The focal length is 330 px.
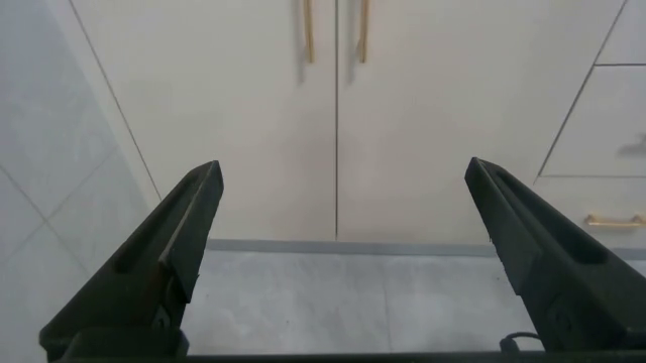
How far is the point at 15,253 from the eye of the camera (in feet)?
1.462

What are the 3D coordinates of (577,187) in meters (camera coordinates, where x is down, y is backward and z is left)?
(0.001, -0.672, -0.547)

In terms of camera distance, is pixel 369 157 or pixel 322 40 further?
pixel 369 157

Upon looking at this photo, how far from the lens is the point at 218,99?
56.6 cm

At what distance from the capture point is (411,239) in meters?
0.785

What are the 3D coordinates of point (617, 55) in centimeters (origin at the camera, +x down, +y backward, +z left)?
(-20.7, -49.9, -47.1)

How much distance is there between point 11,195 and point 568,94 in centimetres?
86.7

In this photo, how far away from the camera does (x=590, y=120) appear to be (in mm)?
572

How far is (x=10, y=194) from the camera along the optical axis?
0.436 meters

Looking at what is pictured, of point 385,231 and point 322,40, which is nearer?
point 322,40

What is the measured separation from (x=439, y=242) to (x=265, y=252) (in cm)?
45.5

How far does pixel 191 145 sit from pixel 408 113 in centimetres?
41.2

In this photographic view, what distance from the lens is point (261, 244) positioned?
878 mm

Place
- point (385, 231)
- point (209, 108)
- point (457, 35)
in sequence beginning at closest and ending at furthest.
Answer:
point (457, 35), point (209, 108), point (385, 231)

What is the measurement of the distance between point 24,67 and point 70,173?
0.554 ft

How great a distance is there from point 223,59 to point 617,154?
75.6cm

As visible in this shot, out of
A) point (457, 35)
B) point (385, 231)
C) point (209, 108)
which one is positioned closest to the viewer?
point (457, 35)

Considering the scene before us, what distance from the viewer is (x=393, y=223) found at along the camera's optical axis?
2.462ft

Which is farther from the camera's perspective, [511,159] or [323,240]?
[323,240]

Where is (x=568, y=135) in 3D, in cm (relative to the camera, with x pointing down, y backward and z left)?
(-9.5, -59.2, -46.5)

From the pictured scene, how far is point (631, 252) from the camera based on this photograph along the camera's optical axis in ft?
2.732

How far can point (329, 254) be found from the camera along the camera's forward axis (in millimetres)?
885

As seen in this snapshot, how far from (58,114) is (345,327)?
684mm
